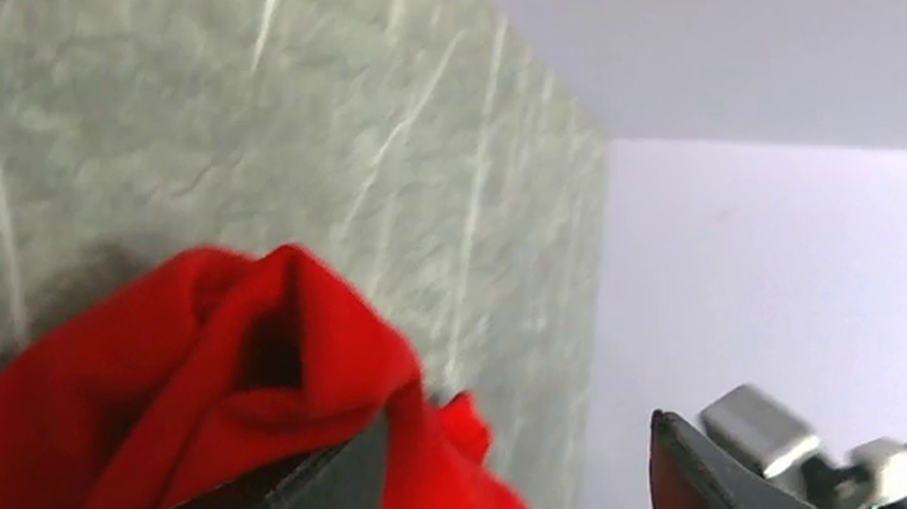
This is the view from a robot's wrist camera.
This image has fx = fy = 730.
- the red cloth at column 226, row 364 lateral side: left
